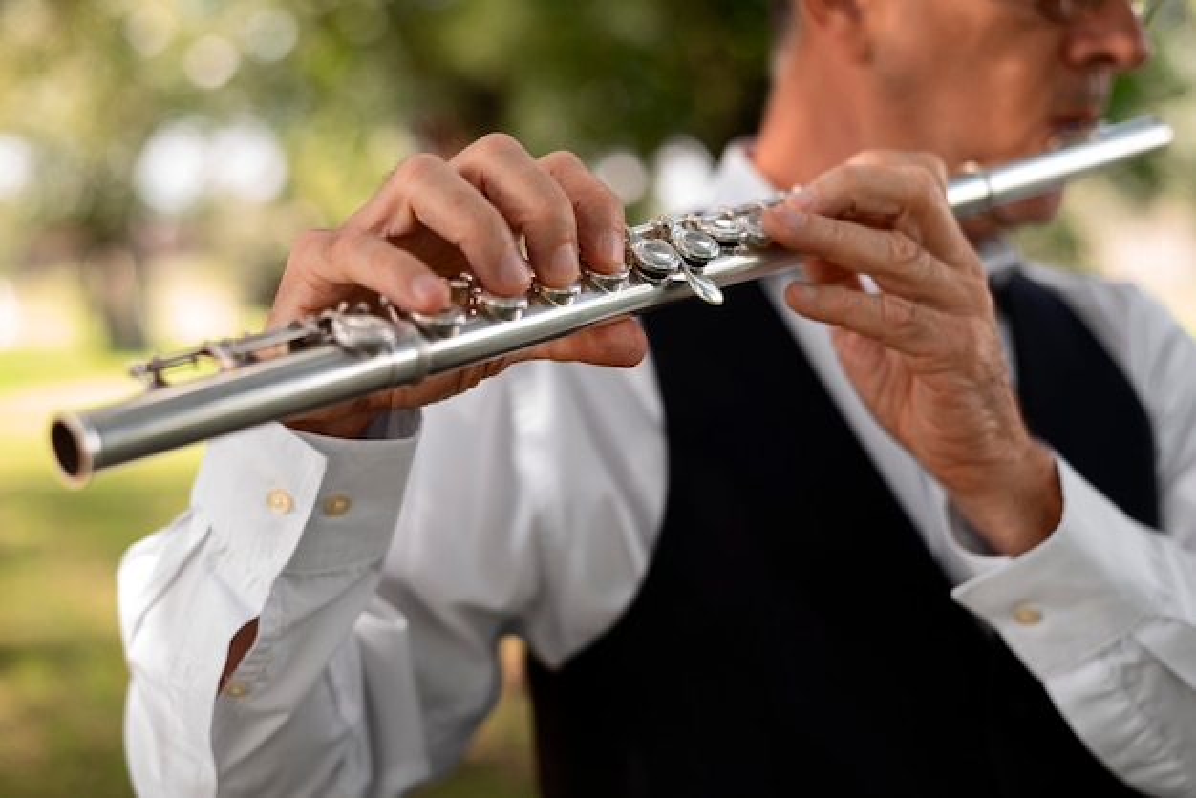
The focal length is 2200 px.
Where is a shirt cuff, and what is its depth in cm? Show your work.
Position in the image: (1068, 583)
Opposite edges: (1005, 640), (1135, 522)
Apparent span = √((1135 - 1005)² + (640 - 522)²) = 176 px
True span ≈ 10.1 cm
Depth = focal length × true span / apparent span = 2200 × 10.1 / 176 = 126.2 cm
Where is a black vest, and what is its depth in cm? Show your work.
Position in the image: (816, 596)
Opposite edges: (547, 791), (1120, 378)
Apparent span = √((1120 - 547)² + (791 - 378)²) = 706 px
True span ≈ 43.6 cm
Depth = focal length × true span / apparent span = 2200 × 43.6 / 706 = 135.9 cm
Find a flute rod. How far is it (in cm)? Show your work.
Position in the image: (478, 338)
Opposite edges: (50, 438), (1166, 132)
Apparent span = √((1166 - 50)² + (438 - 132)²) = 1157 px
True span ≈ 51.2 cm
Depth = focal length × true span / apparent span = 2200 × 51.2 / 1157 = 97.4 cm
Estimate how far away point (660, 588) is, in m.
1.356
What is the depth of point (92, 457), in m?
0.891
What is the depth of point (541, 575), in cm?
136.4
